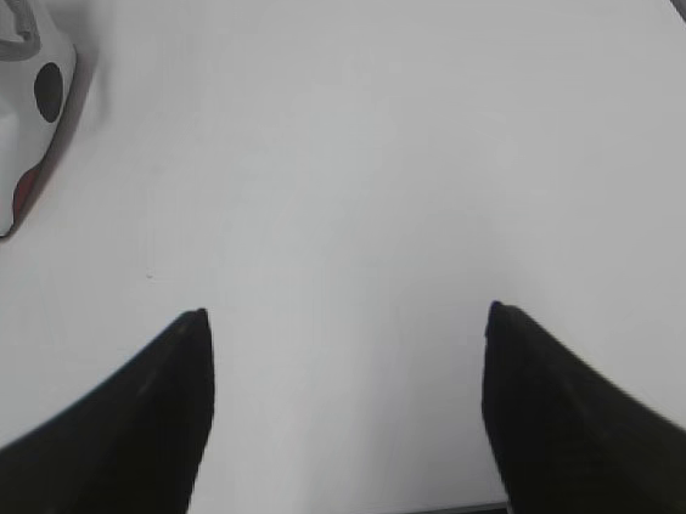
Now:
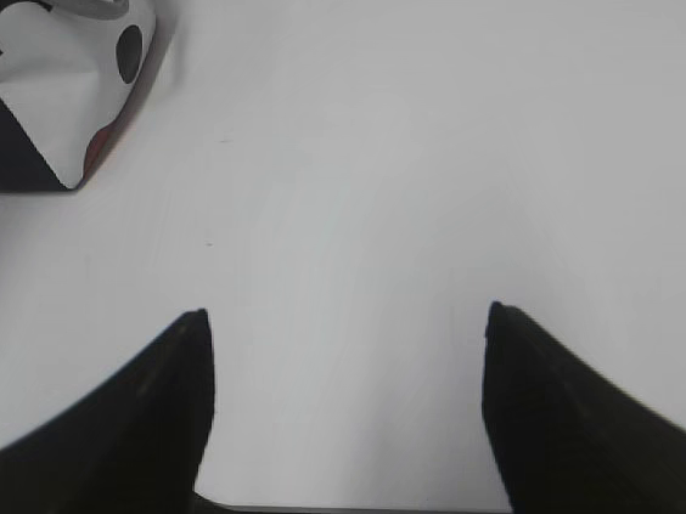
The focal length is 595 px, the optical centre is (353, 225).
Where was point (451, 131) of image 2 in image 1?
[382, 135]
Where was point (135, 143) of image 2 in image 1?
[65, 182]
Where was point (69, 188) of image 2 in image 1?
[0, 236]
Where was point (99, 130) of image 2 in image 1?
[24, 173]
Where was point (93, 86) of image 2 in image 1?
[12, 129]
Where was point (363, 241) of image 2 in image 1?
[304, 254]
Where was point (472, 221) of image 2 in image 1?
[410, 222]
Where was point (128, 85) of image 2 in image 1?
[51, 124]
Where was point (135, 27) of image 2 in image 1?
[52, 64]
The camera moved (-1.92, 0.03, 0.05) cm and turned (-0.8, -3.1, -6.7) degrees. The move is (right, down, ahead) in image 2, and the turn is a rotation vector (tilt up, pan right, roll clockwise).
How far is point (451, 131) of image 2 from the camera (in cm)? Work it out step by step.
Match in image 1: (382, 135)
Lens distortion: small
With the camera's turn undone = (382, 135) rotated by (0.8, 3.1, 6.7) degrees = (425, 132)
Shift in x = 425 - 451 = -26 px
Pixels from centre = 425 - 353 = 72 px
Depth = (focal length · move right - pixels from centre · move ahead) / shift = (595 · (-1.92) - 72 · 0.05) / (-26) = (-1142.4 - 3.6) / (-26) = -1146 / (-26) = 44.1 cm
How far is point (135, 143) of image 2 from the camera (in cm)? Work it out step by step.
Match in image 1: (65, 182)
Lens distortion: small
With the camera's turn undone = (65, 182) rotated by (0.8, 3.1, 6.7) degrees = (111, 144)
Shift in x = 111 - 135 = -24 px
Pixels from centre = 111 - 353 = -242 px
Depth = (focal length · move right - pixels from centre · move ahead) / shift = (595 · (-1.92) - (-242) · 0.05) / (-24) = (-1142.4 - (-12.1)) / (-24) = -1130.3 / (-24) = 47.1 cm
